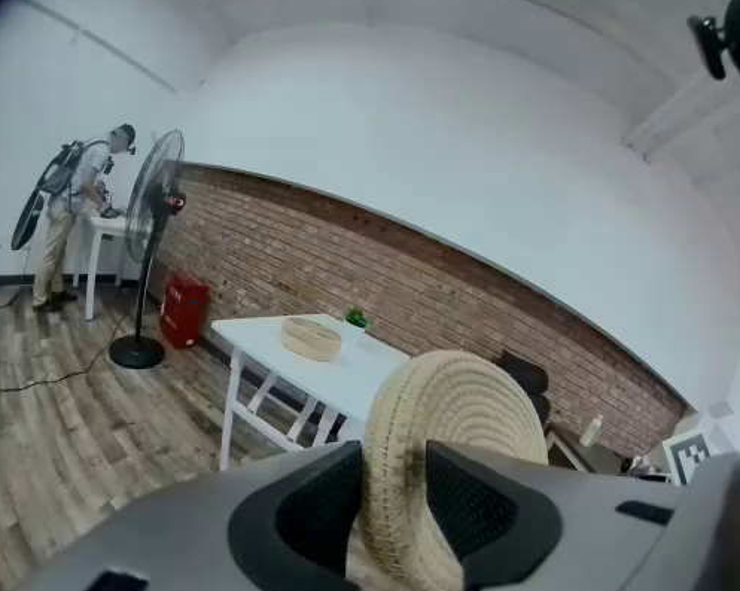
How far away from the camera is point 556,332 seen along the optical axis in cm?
107.7

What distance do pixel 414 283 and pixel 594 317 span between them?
3.542 feet

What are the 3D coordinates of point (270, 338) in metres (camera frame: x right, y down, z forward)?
(-0.347, 0.142, 0.741)

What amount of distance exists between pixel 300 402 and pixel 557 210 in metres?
2.03

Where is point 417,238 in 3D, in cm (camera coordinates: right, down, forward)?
(27.5, -33.7, 130.2)

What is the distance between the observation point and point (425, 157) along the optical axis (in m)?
1.18

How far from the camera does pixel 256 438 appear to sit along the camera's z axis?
1074 millimetres

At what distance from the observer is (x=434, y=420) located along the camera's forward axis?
0.11 metres

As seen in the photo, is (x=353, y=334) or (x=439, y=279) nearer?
(x=353, y=334)

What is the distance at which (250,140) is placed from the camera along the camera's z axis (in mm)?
1483

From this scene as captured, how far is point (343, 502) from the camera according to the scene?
7.5 cm

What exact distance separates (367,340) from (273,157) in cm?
139.1

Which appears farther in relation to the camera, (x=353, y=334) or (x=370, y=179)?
(x=370, y=179)

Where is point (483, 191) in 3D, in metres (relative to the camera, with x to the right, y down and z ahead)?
(0.594, -0.580, 1.095)

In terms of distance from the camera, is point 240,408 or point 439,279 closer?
point 240,408

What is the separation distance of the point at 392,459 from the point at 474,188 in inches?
52.45

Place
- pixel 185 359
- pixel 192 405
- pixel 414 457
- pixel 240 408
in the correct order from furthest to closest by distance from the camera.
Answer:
pixel 185 359 > pixel 192 405 > pixel 240 408 > pixel 414 457

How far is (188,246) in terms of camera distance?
5.810 ft

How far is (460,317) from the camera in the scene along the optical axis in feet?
4.02

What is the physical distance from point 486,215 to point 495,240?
14.4cm

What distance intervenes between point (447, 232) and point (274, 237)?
114.0 centimetres

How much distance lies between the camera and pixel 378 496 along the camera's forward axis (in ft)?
0.27

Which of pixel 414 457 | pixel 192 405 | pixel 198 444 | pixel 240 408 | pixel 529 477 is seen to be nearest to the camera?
pixel 529 477
